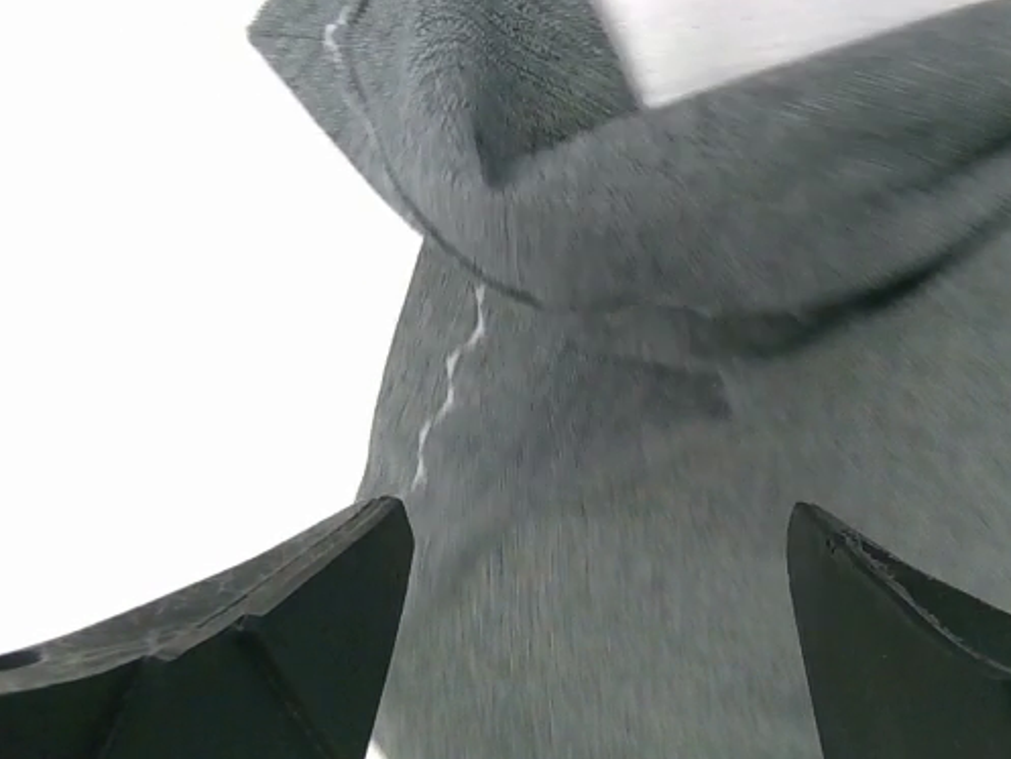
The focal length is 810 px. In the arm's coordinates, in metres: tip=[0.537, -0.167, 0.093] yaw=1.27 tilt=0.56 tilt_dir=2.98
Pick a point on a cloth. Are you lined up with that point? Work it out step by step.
Cloth: at (920, 281)
Going straight down, the gripper lands at: (627, 371)
Offset right in the image ≈ 0.075 m
Offset up in the image ≈ 0.028 m
Image right, in the arm's axes = (cos(yaw), sin(yaw)) = (cos(1.27), sin(1.27)) = (0.296, 0.955)
Image up, in the arm's axes = (-sin(yaw), cos(yaw)) = (-0.955, 0.296)
Move = offset right · image right + offset up · image up = 0.075 · (0.296, 0.955) + 0.028 · (-0.955, 0.296) = (-0.005, 0.080) m
Goal = tip + move = (0.537, -0.167) + (-0.005, 0.080) = (0.532, -0.087) m
Length of the move = √((-0.005)² + 0.080²) = 0.080 m
Lined up (within 0.02 m)? 0.080 ≥ 0.02, so no
